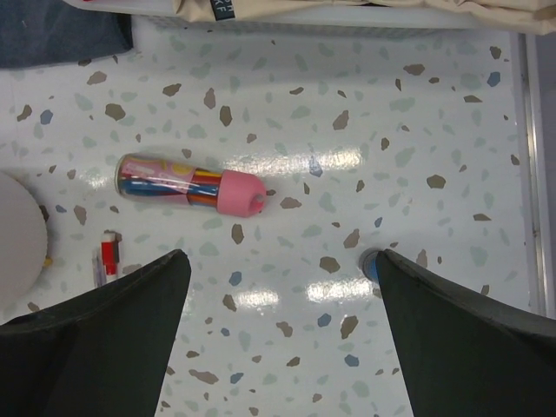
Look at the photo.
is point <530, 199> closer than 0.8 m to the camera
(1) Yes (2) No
1
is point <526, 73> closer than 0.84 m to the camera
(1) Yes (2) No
1
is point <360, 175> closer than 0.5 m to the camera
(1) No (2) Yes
2
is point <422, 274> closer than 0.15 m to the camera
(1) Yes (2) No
1
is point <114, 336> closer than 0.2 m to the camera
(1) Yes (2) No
1
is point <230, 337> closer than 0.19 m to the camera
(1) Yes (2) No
2
